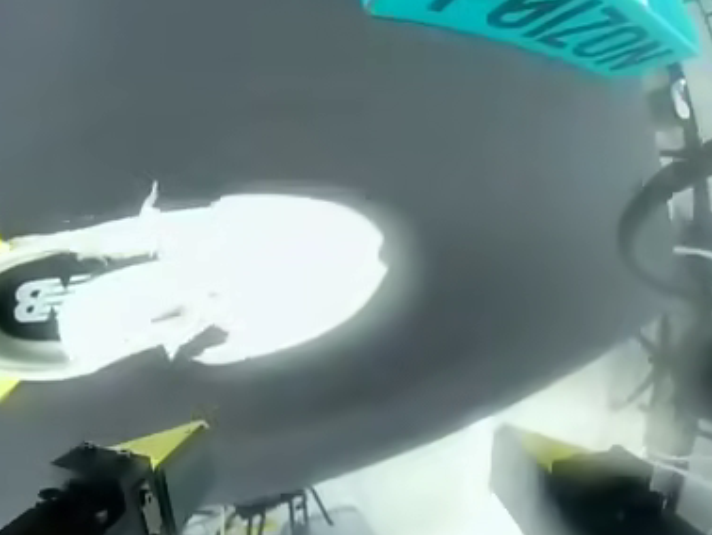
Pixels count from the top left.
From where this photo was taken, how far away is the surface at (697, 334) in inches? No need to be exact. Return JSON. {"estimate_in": 60}
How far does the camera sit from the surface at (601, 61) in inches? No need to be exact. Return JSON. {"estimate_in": 15}
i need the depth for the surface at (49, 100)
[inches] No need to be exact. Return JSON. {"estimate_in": 8}
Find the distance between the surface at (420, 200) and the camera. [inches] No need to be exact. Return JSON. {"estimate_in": 13}
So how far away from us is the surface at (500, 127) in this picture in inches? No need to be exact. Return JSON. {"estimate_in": 14}
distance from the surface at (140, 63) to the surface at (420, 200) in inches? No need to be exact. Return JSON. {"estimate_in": 10}
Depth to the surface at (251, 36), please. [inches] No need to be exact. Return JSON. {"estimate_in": 11}
